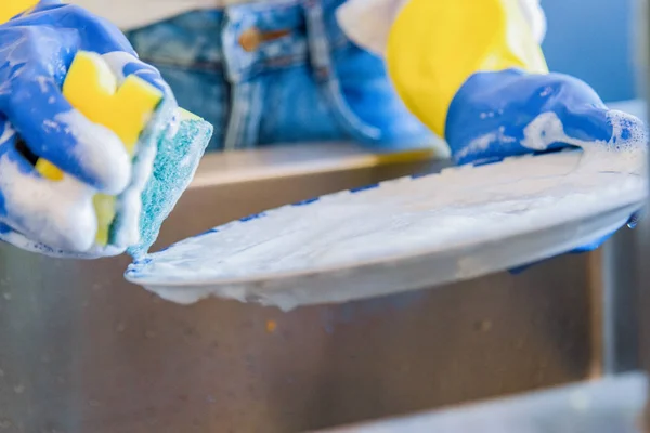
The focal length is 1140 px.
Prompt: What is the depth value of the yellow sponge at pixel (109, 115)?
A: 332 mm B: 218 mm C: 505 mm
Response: C: 505 mm

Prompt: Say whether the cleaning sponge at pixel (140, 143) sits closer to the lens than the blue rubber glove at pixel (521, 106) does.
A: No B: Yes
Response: B: Yes

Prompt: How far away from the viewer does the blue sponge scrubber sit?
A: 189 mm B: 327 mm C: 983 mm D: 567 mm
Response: D: 567 mm

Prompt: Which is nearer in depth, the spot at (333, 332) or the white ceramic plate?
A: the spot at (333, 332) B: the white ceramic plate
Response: B: the white ceramic plate

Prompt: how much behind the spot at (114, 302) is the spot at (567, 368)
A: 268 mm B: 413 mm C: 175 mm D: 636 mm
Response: C: 175 mm

